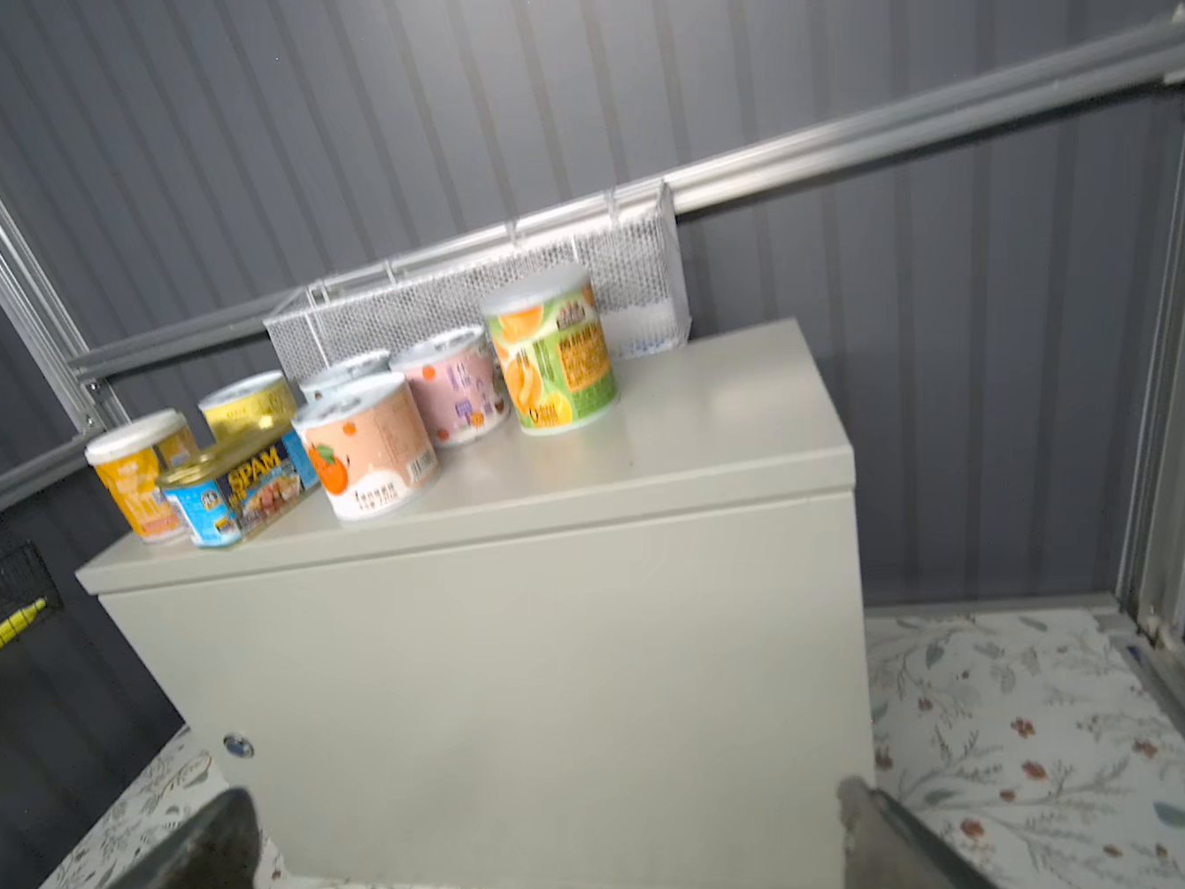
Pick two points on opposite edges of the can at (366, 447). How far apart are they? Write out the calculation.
True size: about 6.9 cm
Opposite edges: (317, 472), (422, 421)
Size in the image = sqrt((422 - 317)^2 + (472 - 421)^2) = 117 px
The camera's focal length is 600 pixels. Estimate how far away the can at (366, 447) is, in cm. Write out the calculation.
Distance = focal length * true size / size in the image = 600 * 6.9 / 117 = 35.4 cm
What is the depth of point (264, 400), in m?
0.514
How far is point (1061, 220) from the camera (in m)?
0.485
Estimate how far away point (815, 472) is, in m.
0.279
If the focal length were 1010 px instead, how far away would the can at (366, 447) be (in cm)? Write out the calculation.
Distance = focal length * true size / size in the image = 1010 * 6.9 / 117 = 59.6 cm
